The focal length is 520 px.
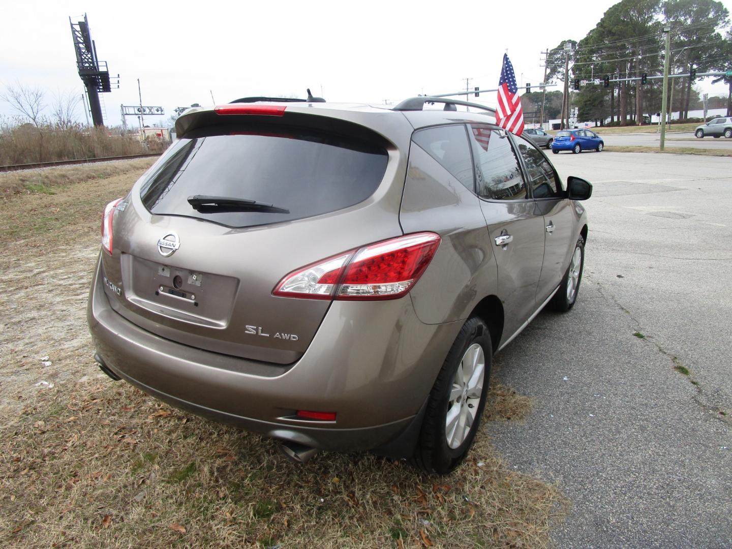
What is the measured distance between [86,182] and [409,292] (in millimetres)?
17537

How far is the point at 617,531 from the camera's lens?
7.32 feet

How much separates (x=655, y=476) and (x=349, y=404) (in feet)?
5.65

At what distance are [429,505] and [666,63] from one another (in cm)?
3368

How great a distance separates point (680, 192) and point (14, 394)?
14484 mm

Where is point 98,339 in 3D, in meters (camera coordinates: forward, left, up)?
(2.42, 1.25, -0.31)

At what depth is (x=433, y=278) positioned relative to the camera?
6.91ft

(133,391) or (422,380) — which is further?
(133,391)

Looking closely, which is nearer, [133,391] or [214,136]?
[214,136]

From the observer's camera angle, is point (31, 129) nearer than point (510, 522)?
No

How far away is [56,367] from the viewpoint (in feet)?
11.8

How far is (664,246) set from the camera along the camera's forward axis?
7.51 m

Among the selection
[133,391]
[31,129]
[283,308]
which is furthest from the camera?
[31,129]

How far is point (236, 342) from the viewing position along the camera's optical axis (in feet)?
6.55

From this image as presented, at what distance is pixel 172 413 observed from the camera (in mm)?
3045

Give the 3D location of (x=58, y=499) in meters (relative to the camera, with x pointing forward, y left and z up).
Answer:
(2.35, 1.40, -1.03)

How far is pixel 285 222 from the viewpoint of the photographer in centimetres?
200

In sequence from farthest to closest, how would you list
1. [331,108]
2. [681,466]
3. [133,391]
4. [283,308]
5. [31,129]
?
[31,129]
[133,391]
[681,466]
[331,108]
[283,308]

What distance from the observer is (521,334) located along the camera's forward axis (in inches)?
171

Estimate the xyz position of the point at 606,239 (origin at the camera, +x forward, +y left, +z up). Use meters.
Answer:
(8.08, -3.76, 0.55)

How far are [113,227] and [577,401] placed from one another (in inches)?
113

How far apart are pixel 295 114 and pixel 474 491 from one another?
1911mm

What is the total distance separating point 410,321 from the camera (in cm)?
200
